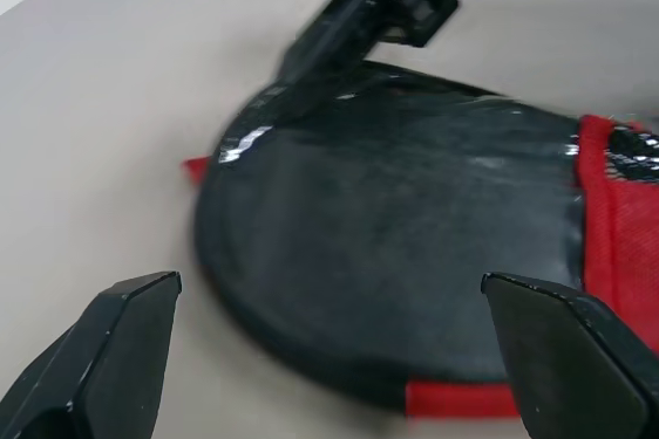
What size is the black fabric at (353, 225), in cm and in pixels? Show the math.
True size ~ 15.7 cm
Edges: (203, 185), (572, 285)
Size in the image = sqrt((572 - 203)**2 + (285 - 185)**2) = 382 px
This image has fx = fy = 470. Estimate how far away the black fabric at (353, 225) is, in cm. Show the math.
Distance = focal length * true size / size in the image = 470 * 15.7 / 382 = 19.3 cm
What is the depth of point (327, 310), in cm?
17.0
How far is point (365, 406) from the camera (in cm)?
15.1
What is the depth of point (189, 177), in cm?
23.8
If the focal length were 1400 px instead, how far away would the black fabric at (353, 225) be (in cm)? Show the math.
Distance = focal length * true size / size in the image = 1400 * 15.7 / 382 = 57.5 cm
